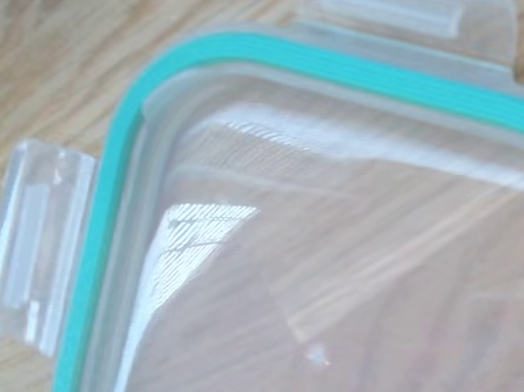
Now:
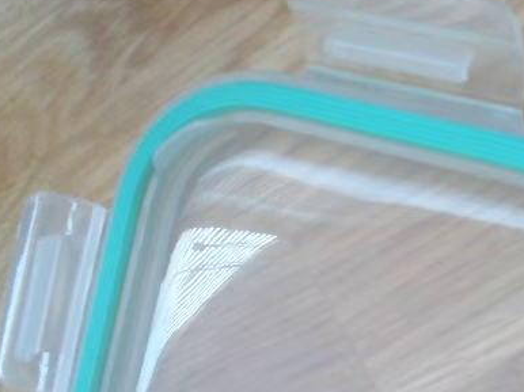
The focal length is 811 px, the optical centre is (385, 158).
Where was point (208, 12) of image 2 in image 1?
out of view
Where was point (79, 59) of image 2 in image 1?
out of view
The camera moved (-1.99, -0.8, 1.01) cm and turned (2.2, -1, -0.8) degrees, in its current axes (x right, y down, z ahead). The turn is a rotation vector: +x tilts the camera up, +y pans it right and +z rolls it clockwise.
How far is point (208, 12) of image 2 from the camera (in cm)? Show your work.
Same point in image 1: out of view, so can't triangulate
Estimated depth ≈ 19.2 cm
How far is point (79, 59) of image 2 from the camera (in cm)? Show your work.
Same point in image 1: out of view, so can't triangulate
Estimated depth ≈ 20.6 cm
